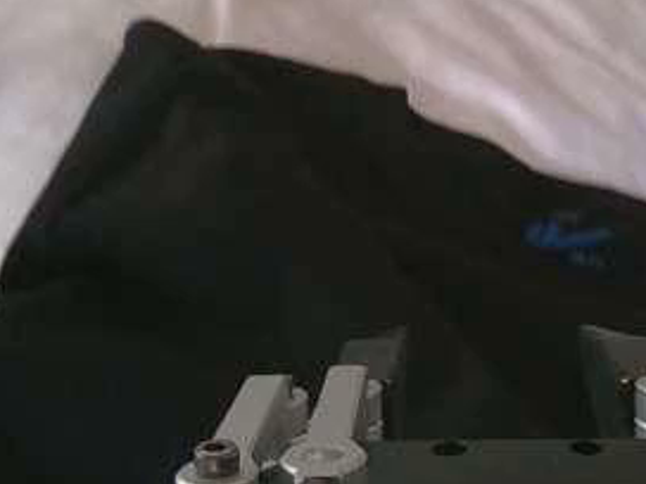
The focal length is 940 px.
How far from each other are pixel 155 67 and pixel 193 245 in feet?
0.299

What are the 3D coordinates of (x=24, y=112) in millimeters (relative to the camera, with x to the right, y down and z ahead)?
(-110, -49, 364)

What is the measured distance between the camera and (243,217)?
298mm

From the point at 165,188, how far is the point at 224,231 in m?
0.027

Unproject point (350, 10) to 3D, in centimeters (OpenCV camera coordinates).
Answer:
(1.5, -12.6, 50.5)

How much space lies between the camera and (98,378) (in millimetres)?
254

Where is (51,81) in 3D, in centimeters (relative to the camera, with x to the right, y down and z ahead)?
(-10.6, -6.4, 38.1)

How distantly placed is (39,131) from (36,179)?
0.093ft

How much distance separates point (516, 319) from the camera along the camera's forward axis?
0.317 m

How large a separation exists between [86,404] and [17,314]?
0.034 metres

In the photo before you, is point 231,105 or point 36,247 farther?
point 231,105

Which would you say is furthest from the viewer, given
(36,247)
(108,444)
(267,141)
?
(267,141)

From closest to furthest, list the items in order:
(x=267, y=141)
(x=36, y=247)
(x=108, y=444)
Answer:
(x=108, y=444)
(x=36, y=247)
(x=267, y=141)

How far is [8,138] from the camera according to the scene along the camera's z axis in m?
0.350

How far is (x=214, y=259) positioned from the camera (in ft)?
0.943

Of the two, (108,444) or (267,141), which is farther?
(267,141)

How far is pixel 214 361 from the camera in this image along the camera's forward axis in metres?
0.272

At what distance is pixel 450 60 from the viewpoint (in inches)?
18.82

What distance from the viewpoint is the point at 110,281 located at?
285mm

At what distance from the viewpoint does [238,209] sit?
0.980 ft

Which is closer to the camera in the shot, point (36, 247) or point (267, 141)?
point (36, 247)

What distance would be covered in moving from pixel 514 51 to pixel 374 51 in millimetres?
86

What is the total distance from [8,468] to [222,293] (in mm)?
76
